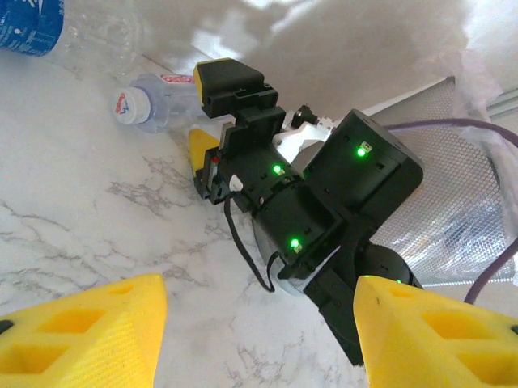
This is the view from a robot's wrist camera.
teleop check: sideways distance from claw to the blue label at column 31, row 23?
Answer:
Left 15.7 cm.
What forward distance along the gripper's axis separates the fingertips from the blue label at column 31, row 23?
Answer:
17.0 cm.
